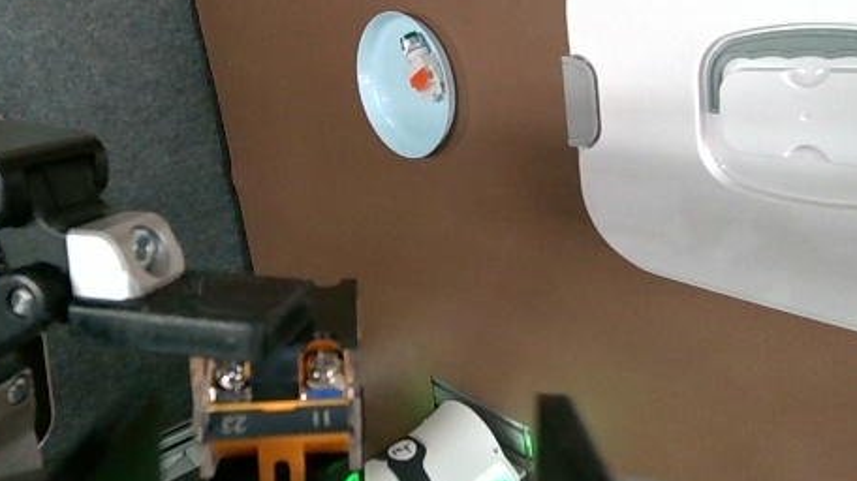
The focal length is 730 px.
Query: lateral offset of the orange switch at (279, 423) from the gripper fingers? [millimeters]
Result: About 20 millimeters left, I think.
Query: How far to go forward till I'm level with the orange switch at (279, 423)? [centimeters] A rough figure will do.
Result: Something like 2 centimeters.
